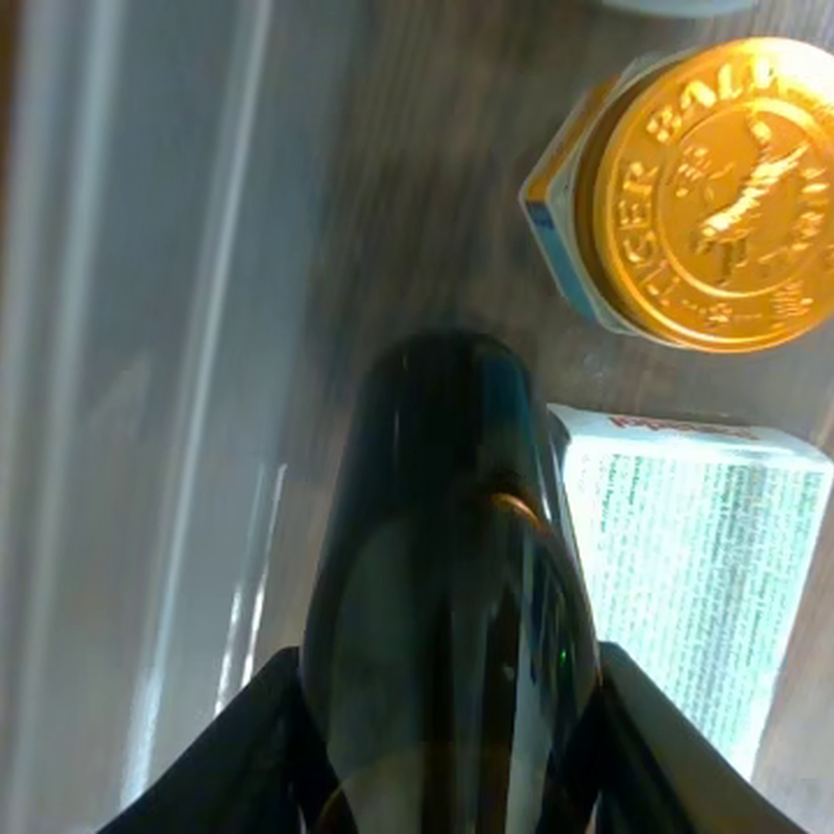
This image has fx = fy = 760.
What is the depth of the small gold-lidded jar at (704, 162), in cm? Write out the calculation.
Real span ≈ 3.7 cm
Edge pixels: (684, 56), (741, 352)
Span in the image = √((741 − 684)² + (352 − 56)²) = 301 px
Distance from the camera = focal length × real span / span in the image = 760 × 3.7 / 301 = 9.3 cm
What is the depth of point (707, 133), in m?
0.09
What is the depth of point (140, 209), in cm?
14.5
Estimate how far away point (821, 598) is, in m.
0.17
